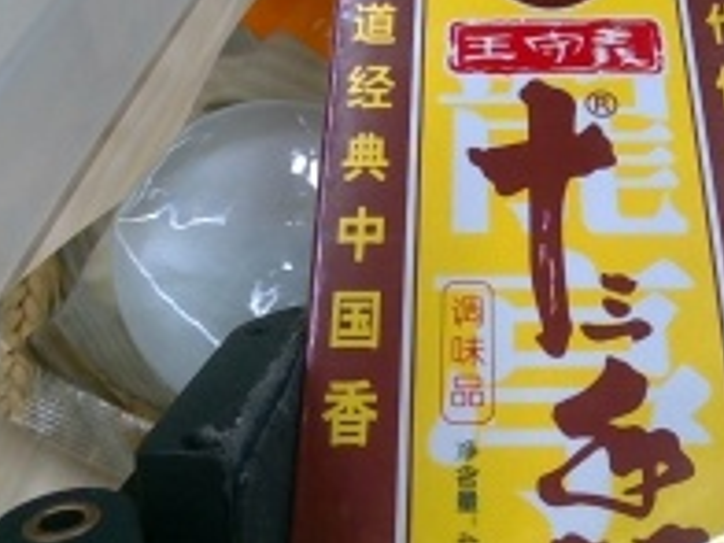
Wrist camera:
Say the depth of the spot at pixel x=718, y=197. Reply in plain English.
Somewhere near 9.0 cm.
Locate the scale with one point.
This photo doesn't show any scale.
